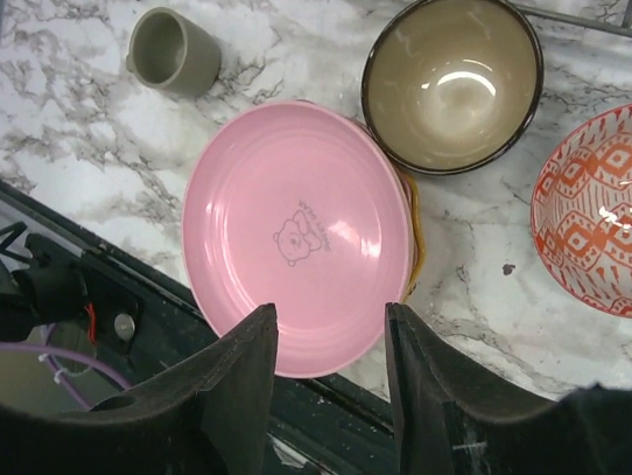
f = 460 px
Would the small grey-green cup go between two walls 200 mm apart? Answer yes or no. yes
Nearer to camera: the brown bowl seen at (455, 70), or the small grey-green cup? the brown bowl
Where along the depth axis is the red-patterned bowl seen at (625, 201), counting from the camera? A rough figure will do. 290 mm
